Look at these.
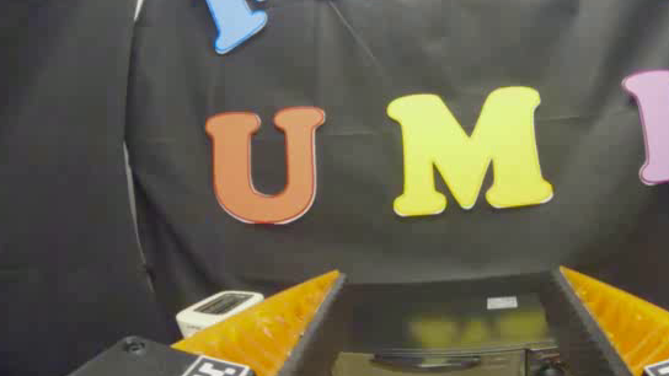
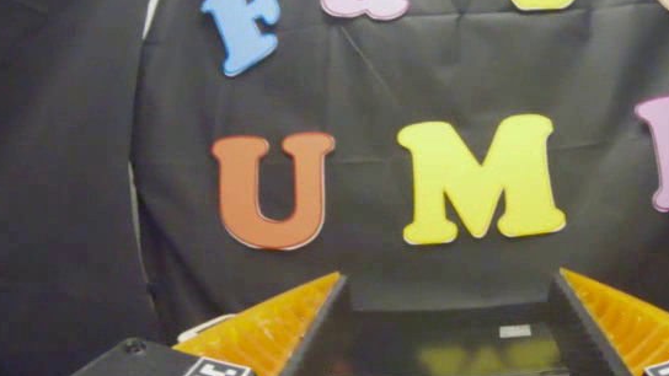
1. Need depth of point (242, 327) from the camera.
11.9 cm
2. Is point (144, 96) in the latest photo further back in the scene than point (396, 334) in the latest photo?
yes
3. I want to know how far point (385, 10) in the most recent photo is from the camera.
86.7 cm
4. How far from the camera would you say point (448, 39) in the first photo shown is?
80.7 cm
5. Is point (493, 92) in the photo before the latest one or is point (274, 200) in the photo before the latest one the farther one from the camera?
point (274, 200) in the photo before the latest one
